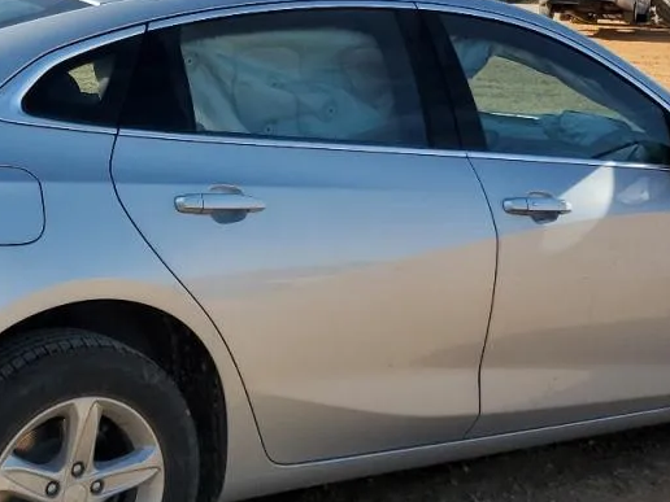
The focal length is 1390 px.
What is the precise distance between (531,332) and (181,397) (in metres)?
1.18

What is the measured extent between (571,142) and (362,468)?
1.25 metres

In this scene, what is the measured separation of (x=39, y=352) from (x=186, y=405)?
462 millimetres

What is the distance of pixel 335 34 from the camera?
3.88 meters

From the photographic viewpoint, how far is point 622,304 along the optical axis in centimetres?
424

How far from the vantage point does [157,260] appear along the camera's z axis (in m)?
3.20

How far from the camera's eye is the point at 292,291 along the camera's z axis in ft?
11.3

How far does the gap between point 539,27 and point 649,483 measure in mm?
1496

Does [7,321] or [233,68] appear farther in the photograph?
[233,68]

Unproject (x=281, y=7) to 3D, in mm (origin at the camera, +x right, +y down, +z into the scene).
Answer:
(-147, -658, 3762)

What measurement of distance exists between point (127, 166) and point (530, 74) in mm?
1624

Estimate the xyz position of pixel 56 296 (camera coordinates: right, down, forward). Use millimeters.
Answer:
(-612, 100, 3017)

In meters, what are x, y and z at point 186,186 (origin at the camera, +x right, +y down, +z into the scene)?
(-0.36, -0.16, 3.32)

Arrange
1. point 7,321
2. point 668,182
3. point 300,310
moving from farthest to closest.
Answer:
point 668,182 > point 300,310 > point 7,321

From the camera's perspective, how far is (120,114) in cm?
333

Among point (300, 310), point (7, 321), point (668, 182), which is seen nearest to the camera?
point (7, 321)

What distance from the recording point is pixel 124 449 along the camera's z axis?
10.7 ft

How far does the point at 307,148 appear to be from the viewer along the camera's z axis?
3627 mm

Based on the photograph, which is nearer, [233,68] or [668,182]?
[233,68]

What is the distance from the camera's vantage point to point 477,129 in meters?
4.02

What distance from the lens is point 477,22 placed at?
13.6 ft

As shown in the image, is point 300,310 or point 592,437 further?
point 592,437

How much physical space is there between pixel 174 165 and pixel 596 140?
5.27ft
